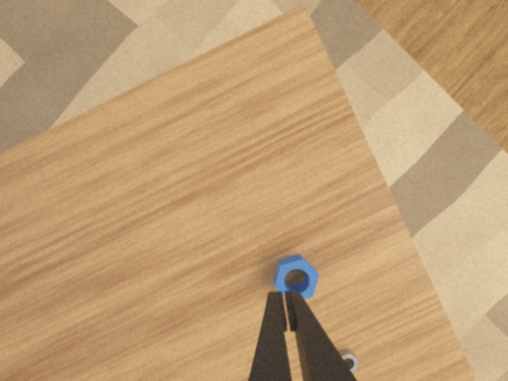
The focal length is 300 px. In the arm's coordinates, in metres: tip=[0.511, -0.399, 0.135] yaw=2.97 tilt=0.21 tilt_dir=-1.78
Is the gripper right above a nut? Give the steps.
Nut: pixel (296, 263)
Where the gripper would land: (268, 238)
Gap right in the picture ≈ 0.018 m
Gap up in the picture ≈ -0.013 m
Picture right, in the arm's axes = (cos(yaw), sin(yaw)) = (cos(2.97), sin(2.97)) = (-0.985, 0.171)
Picture up, in the arm's axes = (-sin(yaw), cos(yaw)) = (-0.171, -0.985)
Move = gap right × picture right + gap up × picture up = 0.018 × (-0.985, 0.171) + (-0.013) × (-0.171, -0.985) = (-0.016, 0.016) m
Target = tip + move = (0.511, -0.399) + (-0.016, 0.016) = (0.495, -0.383) m
Distance to move = √((-0.016)² + 0.016²) = 0.023 m
Lined up (within 0.02 m)? 0.023 ≥ 0.02, so no
